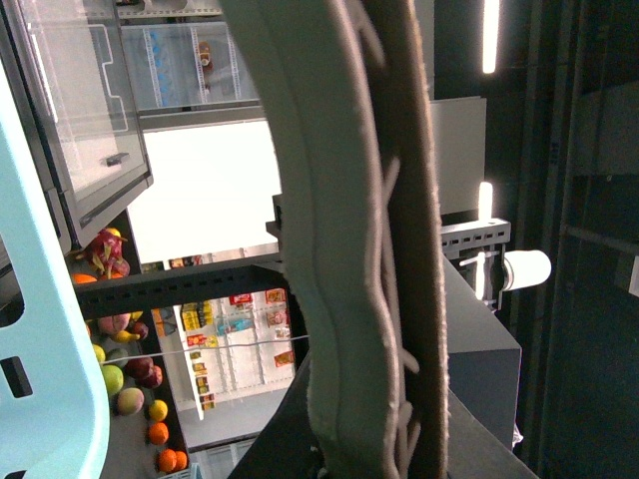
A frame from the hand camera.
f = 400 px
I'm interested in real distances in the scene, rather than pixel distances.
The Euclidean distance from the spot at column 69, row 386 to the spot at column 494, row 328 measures thirteen inches.
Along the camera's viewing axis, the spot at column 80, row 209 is thirty-one inches out.
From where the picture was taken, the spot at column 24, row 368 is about eight inches away.
